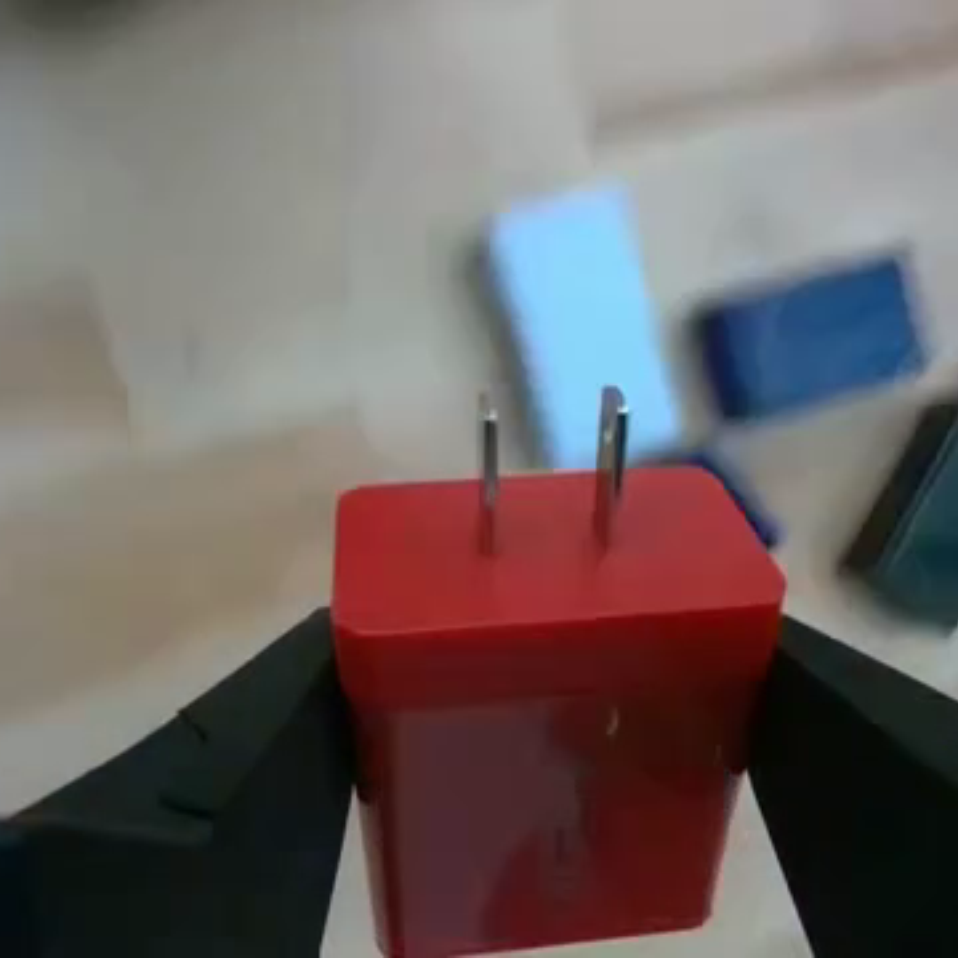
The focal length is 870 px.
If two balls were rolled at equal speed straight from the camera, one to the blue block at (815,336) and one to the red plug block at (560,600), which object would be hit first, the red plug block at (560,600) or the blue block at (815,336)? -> the red plug block
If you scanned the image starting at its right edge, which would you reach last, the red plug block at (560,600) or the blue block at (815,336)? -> the red plug block
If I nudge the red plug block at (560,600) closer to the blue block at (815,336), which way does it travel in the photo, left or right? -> right
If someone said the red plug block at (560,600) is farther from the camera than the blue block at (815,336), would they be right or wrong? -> wrong
